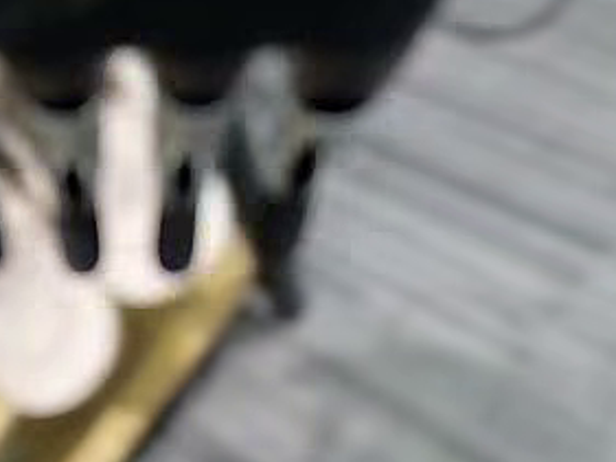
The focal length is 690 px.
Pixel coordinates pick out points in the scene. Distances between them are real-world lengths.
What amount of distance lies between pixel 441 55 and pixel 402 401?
1.231 ft

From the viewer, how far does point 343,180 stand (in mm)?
773

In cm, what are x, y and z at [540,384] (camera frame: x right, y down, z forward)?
(19.5, 13.4, 64.2)

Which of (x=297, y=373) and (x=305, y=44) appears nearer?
(x=305, y=44)

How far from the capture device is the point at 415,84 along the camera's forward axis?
815 millimetres

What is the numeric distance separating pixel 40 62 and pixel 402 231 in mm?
655

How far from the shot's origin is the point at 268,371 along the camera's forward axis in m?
0.682

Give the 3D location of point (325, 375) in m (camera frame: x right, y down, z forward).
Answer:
(0.019, 0.137, 0.672)

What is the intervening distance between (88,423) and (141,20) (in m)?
0.558

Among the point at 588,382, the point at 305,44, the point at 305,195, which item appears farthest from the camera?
the point at 588,382

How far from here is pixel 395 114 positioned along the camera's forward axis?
2.631ft

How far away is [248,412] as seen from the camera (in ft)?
2.181

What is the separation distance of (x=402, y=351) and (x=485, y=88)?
28.8 cm

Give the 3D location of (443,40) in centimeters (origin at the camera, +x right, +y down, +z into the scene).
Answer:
(13.2, -19.0, 83.4)

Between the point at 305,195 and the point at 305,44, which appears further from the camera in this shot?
the point at 305,195

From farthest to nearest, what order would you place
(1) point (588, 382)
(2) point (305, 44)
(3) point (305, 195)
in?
(1) point (588, 382), (3) point (305, 195), (2) point (305, 44)

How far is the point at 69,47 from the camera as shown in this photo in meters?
0.088

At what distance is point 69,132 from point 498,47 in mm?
750

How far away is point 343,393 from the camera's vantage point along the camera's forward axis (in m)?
0.663

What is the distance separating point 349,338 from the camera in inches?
27.04

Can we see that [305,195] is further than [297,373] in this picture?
No

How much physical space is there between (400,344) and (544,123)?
255 millimetres

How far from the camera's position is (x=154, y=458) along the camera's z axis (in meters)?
0.655
